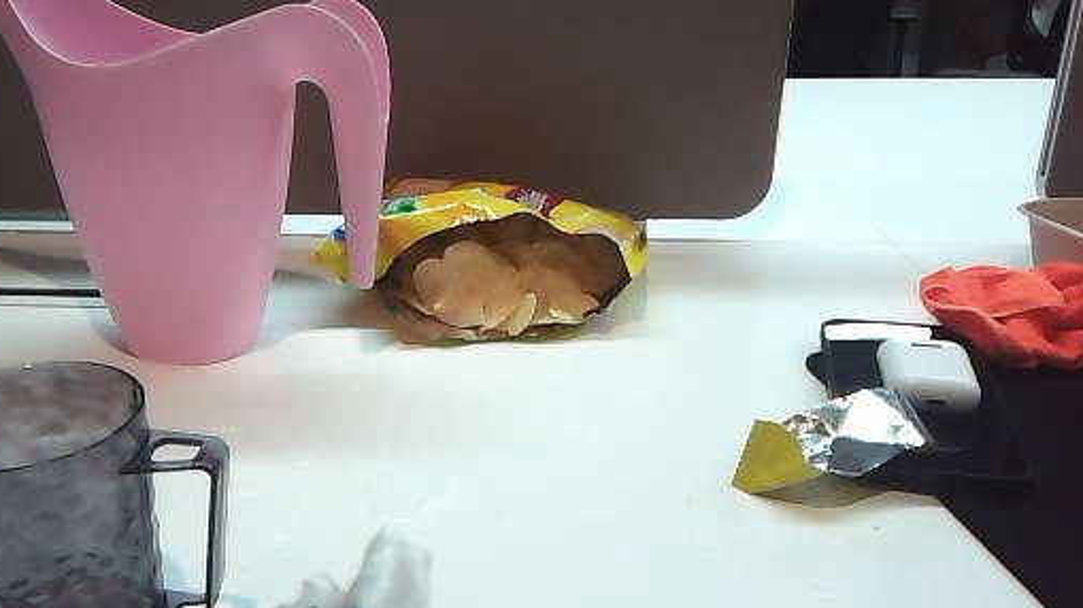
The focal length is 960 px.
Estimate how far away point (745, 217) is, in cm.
83.8
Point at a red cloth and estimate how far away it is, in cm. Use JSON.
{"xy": [1028, 317], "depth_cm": 56.0}
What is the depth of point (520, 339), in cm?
61.4
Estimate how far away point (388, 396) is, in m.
0.55
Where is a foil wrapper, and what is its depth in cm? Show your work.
Pixel: (805, 458)
Endpoints: (732, 483), (922, 425)
Apparent size = sqrt((922 - 732)^2 + (483 - 425)^2) = 199 px
Actual size ≈ 9.0 cm
Distance from the camera = focal length * actual size / apparent size = 960 * 9.0 / 199 = 43.4 cm
